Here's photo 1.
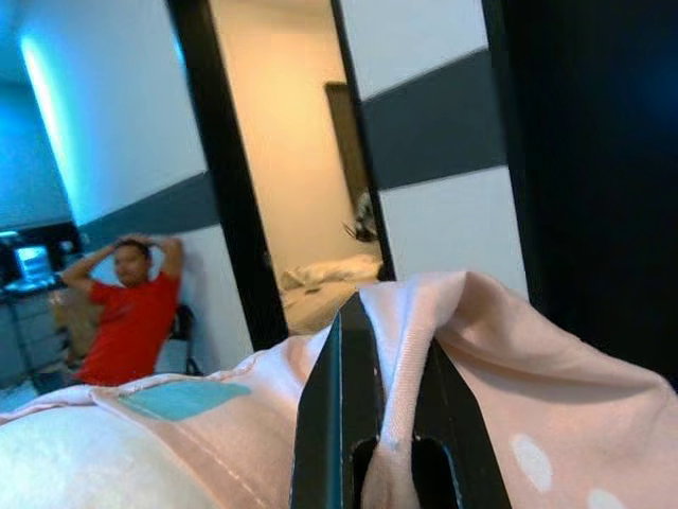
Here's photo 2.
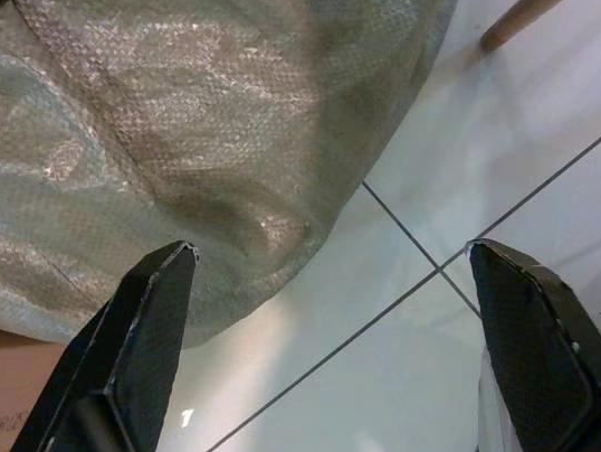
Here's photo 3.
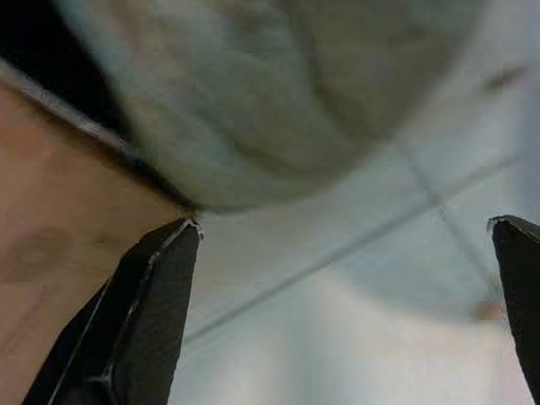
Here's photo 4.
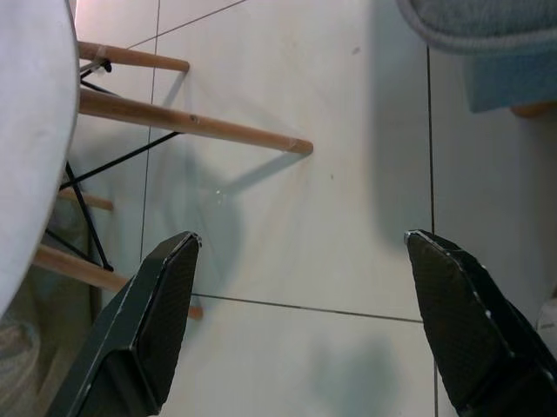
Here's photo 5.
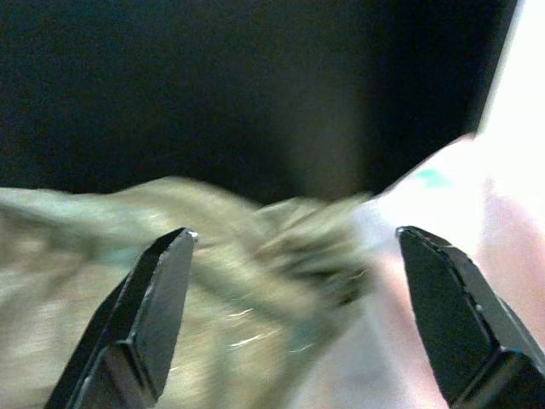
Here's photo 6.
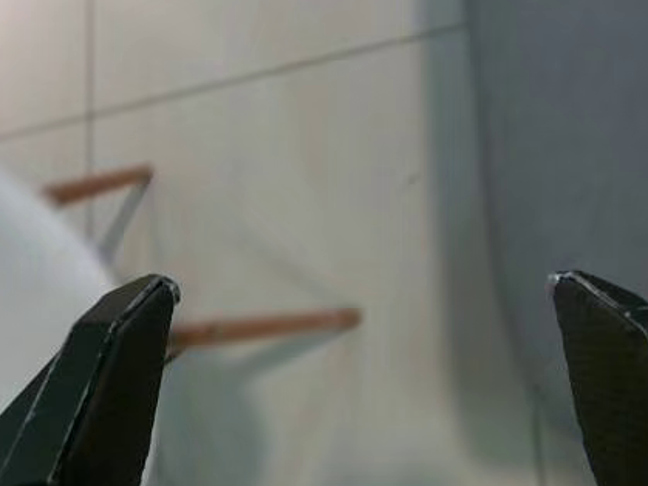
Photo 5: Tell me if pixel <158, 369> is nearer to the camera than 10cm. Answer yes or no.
Yes
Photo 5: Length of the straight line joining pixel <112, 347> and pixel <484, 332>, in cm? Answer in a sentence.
Measured point to point, pixel <112, 347> and pixel <484, 332> are 7.4cm apart.
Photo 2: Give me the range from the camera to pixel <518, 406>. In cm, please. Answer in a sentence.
Looking through the camera, pixel <518, 406> is about 8.9cm away.
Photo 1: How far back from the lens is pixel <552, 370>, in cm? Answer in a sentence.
From the lens, pixel <552, 370> is about 11.3cm away.
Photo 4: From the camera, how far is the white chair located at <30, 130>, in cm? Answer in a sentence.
The distance from the camera to the white chair located at <30, 130> is 24.1cm.
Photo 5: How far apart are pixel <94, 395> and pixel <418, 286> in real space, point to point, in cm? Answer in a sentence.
The actual distance between pixel <94, 395> and pixel <418, 286> is close to 8.4cm.
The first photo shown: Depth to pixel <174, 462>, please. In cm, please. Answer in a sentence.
Pixel <174, 462> appears at a camera distance of 8.1cm.
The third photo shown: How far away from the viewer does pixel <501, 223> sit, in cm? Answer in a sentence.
The range from the camera to pixel <501, 223> is 10.9cm.
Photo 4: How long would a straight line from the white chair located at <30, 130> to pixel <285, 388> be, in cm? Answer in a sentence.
A string stretched from the white chair located at <30, 130> to pixel <285, 388> would measure 51.0cm.
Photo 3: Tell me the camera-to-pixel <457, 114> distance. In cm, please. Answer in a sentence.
The camera is separated from pixel <457, 114> by 76.3cm.
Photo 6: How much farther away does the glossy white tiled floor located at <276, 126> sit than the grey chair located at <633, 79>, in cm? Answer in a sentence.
Subtracting the depth of the grey chair located at <633, 79> from that of the glossy white tiled floor located at <276, 126> gives 56.5cm.
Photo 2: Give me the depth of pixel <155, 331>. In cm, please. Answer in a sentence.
Along the camera's viewing axis, pixel <155, 331> is 8.5cm out.
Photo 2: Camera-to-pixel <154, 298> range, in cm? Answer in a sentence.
The distance from the camera to pixel <154, 298> is 8.5cm.
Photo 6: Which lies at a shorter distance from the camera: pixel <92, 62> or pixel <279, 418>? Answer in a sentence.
Between pixel <92, 62> and pixel <279, 418>, the one more in the foreground is pixel <279, 418>.
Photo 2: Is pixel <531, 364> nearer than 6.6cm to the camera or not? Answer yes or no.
No
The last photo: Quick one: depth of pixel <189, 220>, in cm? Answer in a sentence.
The z-distance from the camera to pixel <189, 220> is 87.6cm.
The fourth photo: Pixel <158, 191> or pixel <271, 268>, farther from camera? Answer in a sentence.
Of pixel <158, 191> and pixel <271, 268>, the one farther from the camera is pixel <158, 191>.
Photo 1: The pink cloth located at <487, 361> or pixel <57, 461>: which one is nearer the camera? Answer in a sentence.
Between the pink cloth located at <487, 361> and pixel <57, 461>, the one that comes first in depth is pixel <57, 461>.
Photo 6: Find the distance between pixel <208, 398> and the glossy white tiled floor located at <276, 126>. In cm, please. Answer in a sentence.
As the crow flies, pixel <208, 398> to the glossy white tiled floor located at <276, 126> is 38.4cm.
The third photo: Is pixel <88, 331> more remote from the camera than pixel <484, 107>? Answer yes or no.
No
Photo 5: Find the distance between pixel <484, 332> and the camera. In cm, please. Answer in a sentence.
The z-distance from the camera to pixel <484, 332> is 7.1cm.
